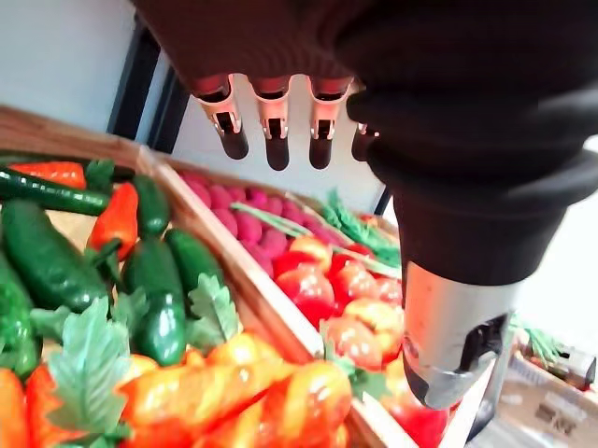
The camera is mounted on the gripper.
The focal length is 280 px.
Q: Is the surface at (322, 150) less than 13 centimetres from the camera? Reply YES or NO.
A: NO
Q: Is the surface at (381, 171) less than 4 centimetres from the camera? Reply YES or NO.
A: NO
Q: Is the carrots at (233, 392) less than 9 centimetres from the camera? Reply YES or NO.
A: NO
Q: Is the surface at (525, 73) less than 8.7 centimetres from the camera? Reply YES or NO.
A: YES
Q: Is the surface at (306, 33) less than 20 centimetres from the camera? Reply YES or NO.
A: YES
Q: Is the surface at (418, 233) less than 5 centimetres from the camera? Reply YES or NO.
A: NO
